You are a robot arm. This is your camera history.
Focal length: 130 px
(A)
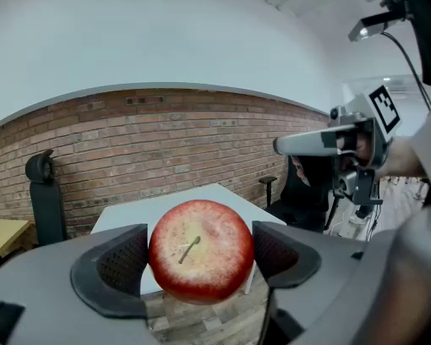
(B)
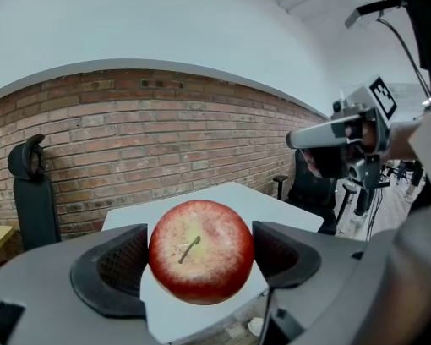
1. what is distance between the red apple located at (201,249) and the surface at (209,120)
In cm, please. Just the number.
73.7
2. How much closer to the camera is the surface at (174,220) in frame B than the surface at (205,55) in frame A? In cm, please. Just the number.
51.7
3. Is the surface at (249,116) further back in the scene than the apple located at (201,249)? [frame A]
Yes.
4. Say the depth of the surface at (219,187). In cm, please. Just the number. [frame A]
87.3
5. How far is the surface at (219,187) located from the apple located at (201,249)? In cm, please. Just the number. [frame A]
79.4
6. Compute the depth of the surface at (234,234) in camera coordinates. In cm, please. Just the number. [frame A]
9.2
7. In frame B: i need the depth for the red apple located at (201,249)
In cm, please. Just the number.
6.4
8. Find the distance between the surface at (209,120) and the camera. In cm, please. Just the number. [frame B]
71.3
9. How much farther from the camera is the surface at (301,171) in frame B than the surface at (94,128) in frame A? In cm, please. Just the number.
70.0
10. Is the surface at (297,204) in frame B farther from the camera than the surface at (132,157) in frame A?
Yes.
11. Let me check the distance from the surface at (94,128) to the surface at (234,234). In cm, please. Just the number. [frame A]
85.0
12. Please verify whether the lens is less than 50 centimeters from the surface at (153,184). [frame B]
No.
